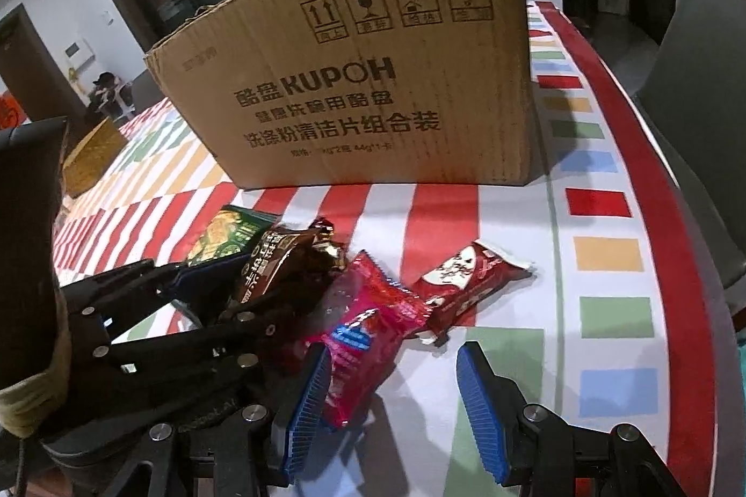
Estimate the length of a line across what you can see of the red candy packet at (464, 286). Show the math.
Real size ≈ 2.5 cm
Opposite edges: (446, 260), (476, 303)
Apparent size = √((476 − 446)² + (303 − 260)²) = 52 px
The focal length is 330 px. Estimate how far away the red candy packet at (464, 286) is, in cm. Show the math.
Depth = focal length × real size ÷ apparent size = 330 × 2.5 ÷ 52 = 15.9 cm
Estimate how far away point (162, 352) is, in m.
0.09
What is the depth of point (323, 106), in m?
0.17
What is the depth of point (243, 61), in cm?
14.3
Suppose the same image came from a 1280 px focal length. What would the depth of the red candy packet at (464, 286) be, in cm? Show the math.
Depth = focal length × real size ÷ apparent size = 1280 × 2.5 ÷ 52 = 61.5 cm
